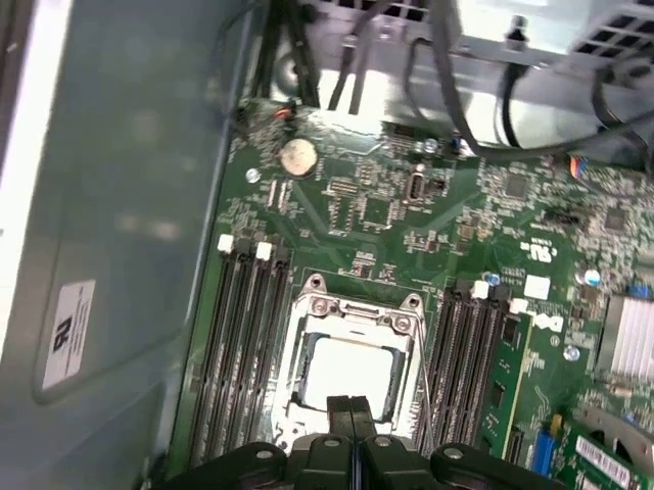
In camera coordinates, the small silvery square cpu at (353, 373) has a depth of 8.6 inches.
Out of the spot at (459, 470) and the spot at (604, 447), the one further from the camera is the spot at (604, 447).
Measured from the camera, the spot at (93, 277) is 5.0 inches away.
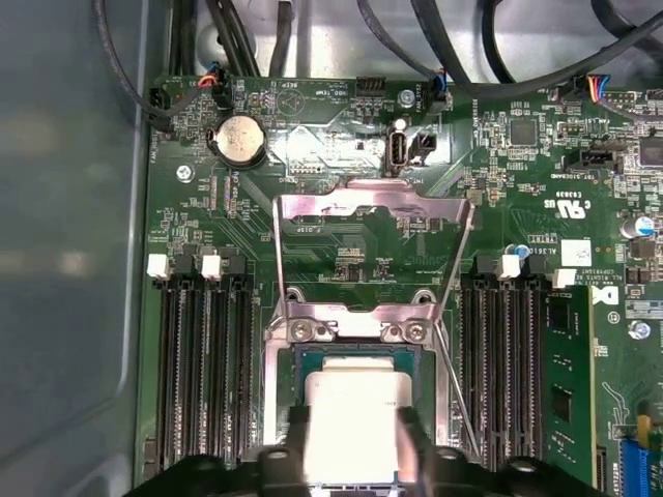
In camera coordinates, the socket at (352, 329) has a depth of 6.5 inches.
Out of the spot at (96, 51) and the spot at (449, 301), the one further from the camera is the spot at (449, 301).
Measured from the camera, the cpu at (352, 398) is 6.2 inches away.
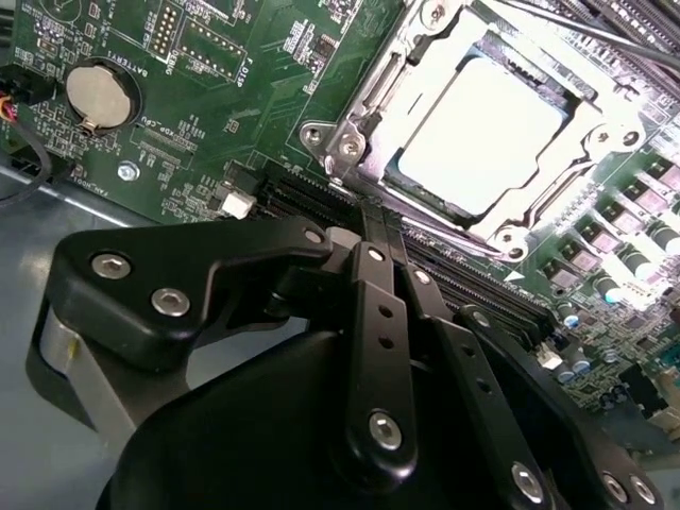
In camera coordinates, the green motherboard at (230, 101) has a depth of 5.5 inches.
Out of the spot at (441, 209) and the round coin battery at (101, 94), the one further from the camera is the spot at (441, 209).
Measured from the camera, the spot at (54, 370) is 3.0 inches away.
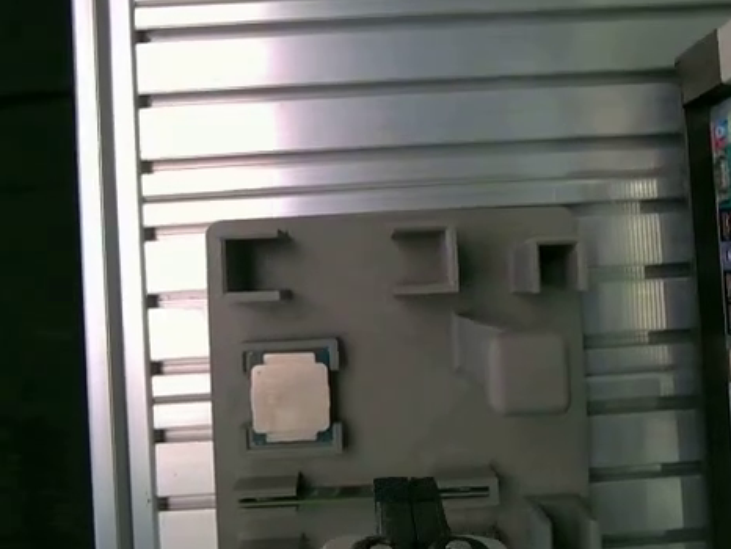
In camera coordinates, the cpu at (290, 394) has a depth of 13.7 inches.
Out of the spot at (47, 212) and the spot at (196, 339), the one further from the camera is the spot at (47, 212).
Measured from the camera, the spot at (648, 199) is 14.7 inches away.
